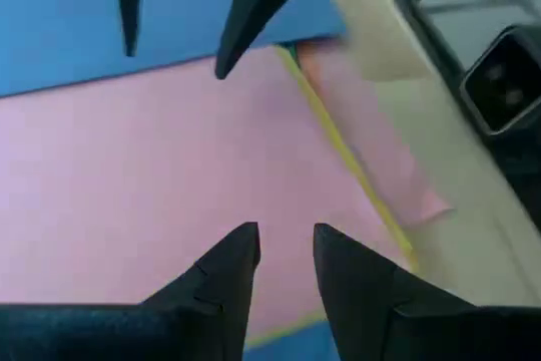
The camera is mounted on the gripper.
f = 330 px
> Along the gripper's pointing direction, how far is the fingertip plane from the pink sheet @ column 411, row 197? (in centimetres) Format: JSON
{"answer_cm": 6.4}
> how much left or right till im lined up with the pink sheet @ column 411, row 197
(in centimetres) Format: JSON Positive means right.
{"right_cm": 7.5}
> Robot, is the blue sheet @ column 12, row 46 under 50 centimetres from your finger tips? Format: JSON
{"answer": true}
